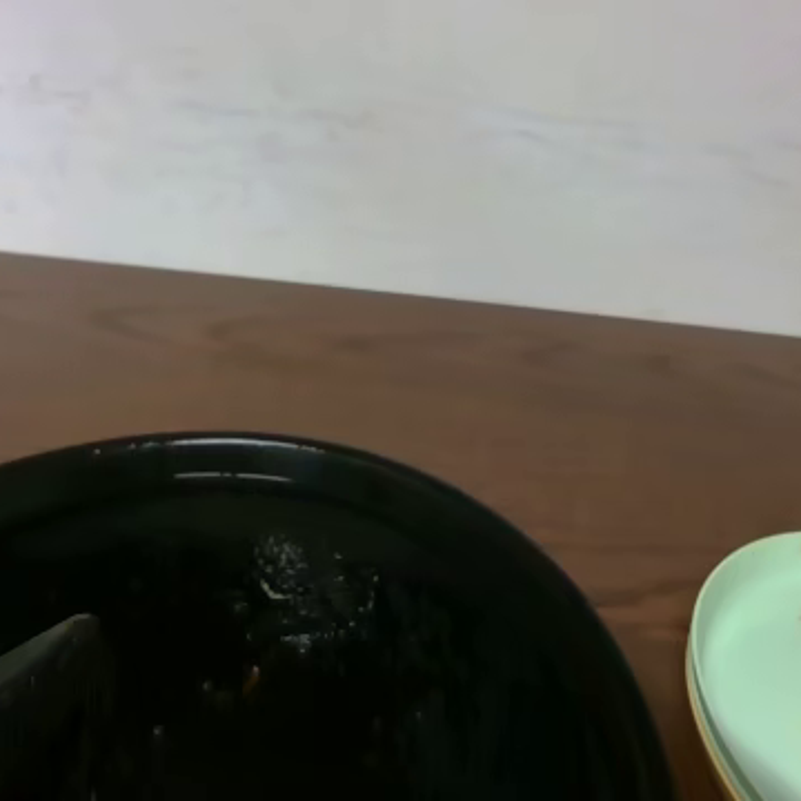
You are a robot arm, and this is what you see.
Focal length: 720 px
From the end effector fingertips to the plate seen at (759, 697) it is 247 millimetres.
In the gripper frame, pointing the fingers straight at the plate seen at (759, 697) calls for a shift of 124 millimetres to the right and 159 millimetres down.
